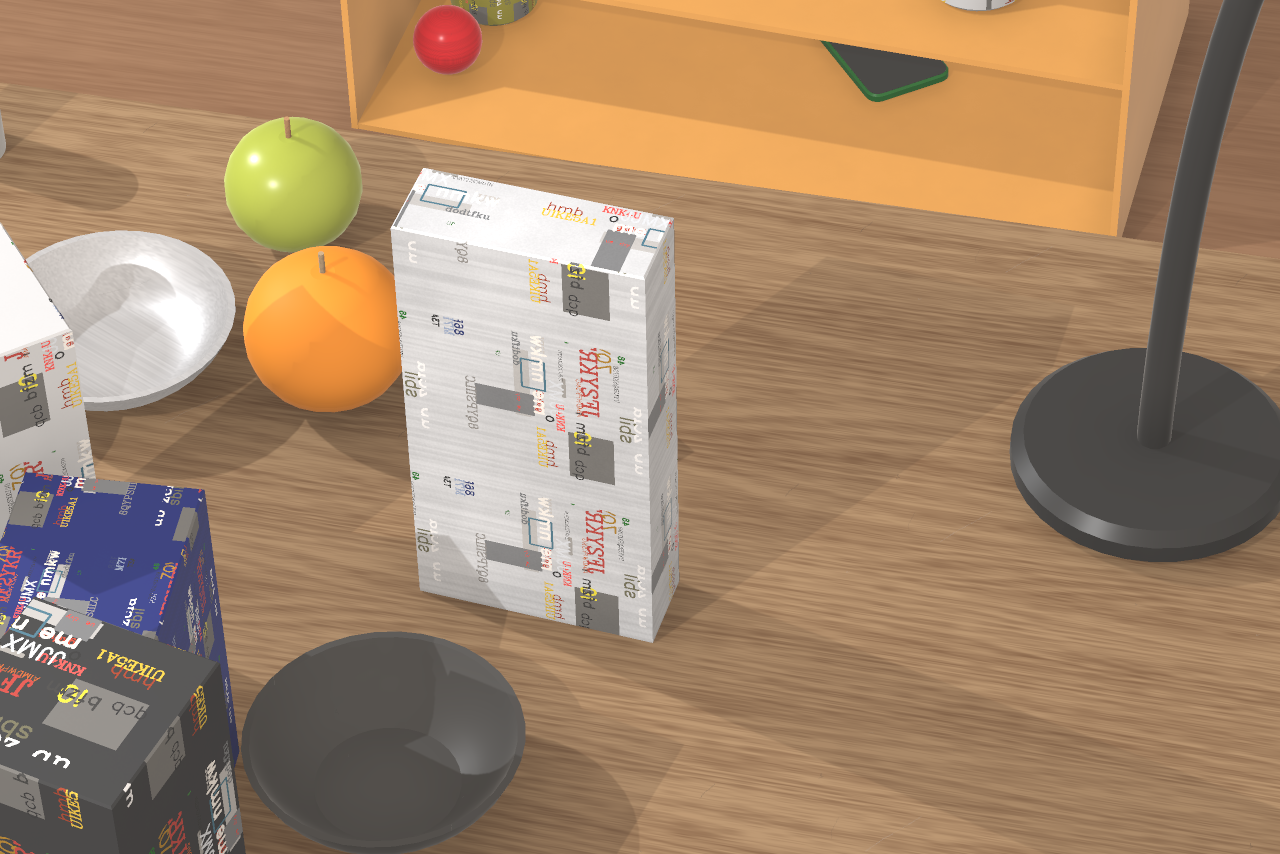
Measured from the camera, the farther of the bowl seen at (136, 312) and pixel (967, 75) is pixel (967, 75).
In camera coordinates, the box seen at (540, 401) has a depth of 5.0 feet.
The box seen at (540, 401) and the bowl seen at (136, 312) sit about 0.9 feet from each other.
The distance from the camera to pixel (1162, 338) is 5.2 feet.
